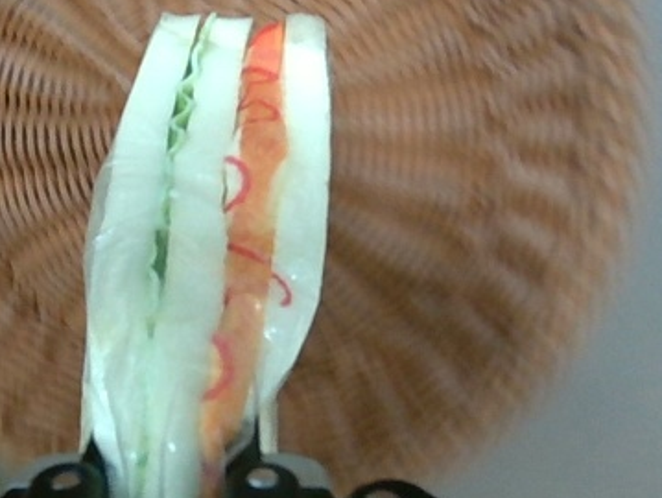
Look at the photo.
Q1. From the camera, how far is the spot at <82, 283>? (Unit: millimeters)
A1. About 293 millimeters

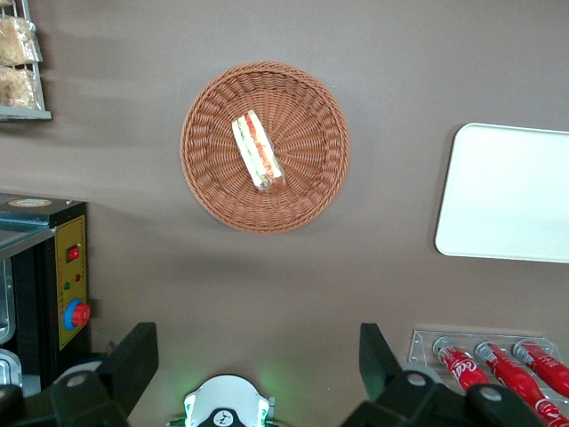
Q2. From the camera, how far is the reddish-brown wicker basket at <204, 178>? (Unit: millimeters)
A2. About 631 millimeters

